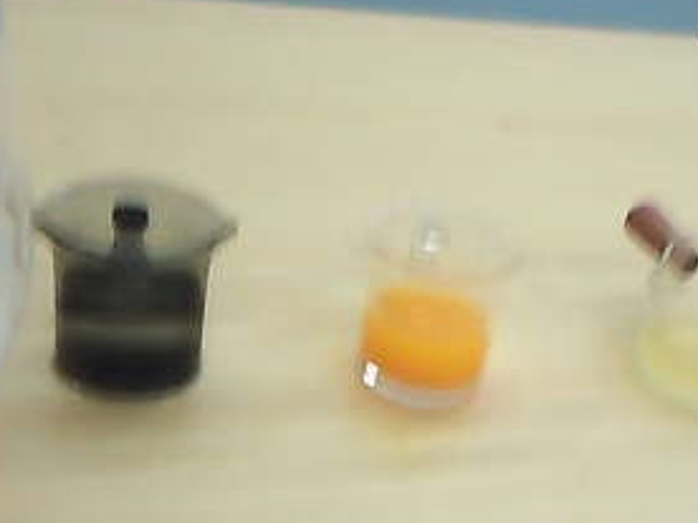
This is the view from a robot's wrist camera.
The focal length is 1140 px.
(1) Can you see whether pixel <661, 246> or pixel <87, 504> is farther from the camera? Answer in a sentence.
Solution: Pixel <661, 246> is further.
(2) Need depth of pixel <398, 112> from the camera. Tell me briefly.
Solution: Approximately 0.693 metres.
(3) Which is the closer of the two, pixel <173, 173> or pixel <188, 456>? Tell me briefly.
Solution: Pixel <188, 456>, by the look of it.
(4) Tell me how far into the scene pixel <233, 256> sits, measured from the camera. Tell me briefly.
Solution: Close to 0.516 metres.
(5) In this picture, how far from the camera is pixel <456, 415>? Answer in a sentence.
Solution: I'd estimate 0.432 metres.
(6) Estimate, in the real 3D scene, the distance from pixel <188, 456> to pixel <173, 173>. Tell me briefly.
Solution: ~0.218 metres
